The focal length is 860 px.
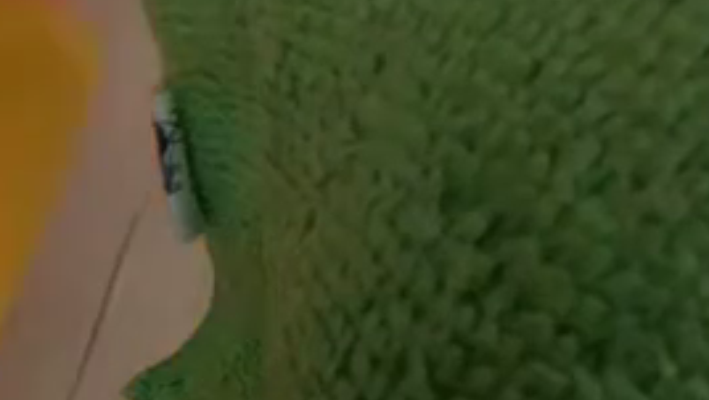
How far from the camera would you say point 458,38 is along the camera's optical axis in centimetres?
6.7

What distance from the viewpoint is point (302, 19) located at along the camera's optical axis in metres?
0.075

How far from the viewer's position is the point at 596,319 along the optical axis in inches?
2.30

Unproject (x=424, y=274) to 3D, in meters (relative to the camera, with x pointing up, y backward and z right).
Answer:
(-0.005, -0.063, 0.005)

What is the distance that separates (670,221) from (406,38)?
0.025m

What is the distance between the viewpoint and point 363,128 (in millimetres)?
69

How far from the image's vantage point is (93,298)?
0.807ft

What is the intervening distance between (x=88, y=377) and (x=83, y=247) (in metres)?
0.044

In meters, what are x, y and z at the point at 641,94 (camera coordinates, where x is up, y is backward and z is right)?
(0.008, -0.062, 0.020)

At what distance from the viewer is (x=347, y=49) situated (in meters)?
0.072

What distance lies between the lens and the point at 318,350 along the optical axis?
0.214ft

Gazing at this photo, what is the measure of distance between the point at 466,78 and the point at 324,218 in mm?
16

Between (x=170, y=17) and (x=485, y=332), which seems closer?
(x=485, y=332)

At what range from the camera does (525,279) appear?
6.0 centimetres

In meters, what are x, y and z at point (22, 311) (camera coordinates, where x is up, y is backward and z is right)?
(-0.030, -0.228, -0.090)

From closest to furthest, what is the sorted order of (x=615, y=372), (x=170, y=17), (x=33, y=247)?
(x=615, y=372) → (x=170, y=17) → (x=33, y=247)

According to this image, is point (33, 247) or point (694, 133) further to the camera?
point (33, 247)

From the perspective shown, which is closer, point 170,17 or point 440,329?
point 440,329

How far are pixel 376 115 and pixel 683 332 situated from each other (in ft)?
0.091

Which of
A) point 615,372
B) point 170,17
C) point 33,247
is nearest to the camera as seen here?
point 615,372

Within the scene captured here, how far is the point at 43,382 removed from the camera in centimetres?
24.1

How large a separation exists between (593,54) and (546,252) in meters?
0.015
